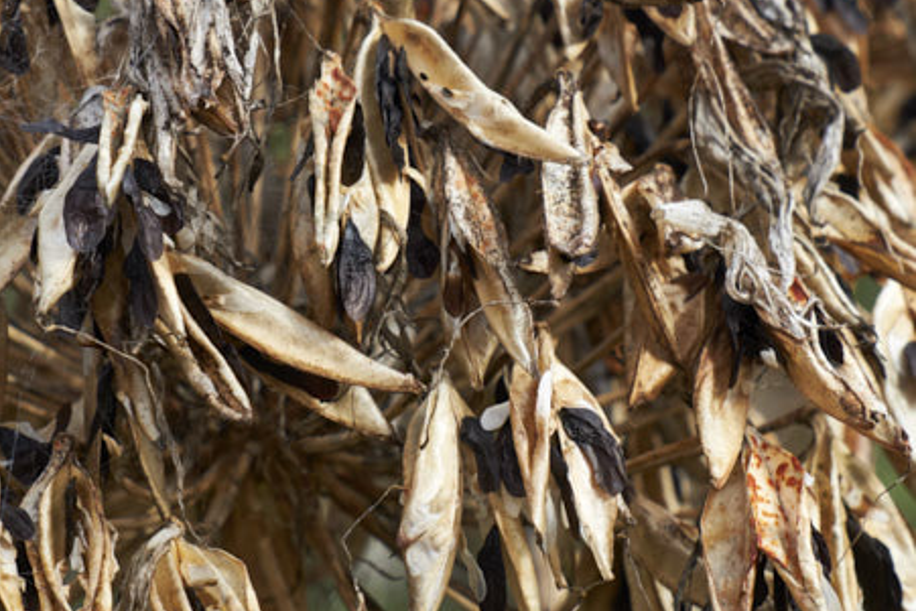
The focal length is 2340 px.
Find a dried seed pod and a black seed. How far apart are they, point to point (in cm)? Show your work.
Dried seed pod: at (431, 504), depth ≈ 27.8 cm
Black seed: at (388, 102), depth ≈ 28.6 cm
Difference in the image plane ≈ 4.9 cm
Depth difference = 28.6 − 27.8 = 0.8 cm
Total distance = √(difference in the image plane² + depth difference²) = √(4.9² + 0.8²) = 5.0 cm
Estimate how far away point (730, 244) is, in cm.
28.2
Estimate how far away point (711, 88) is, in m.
0.303
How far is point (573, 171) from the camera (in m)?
0.286
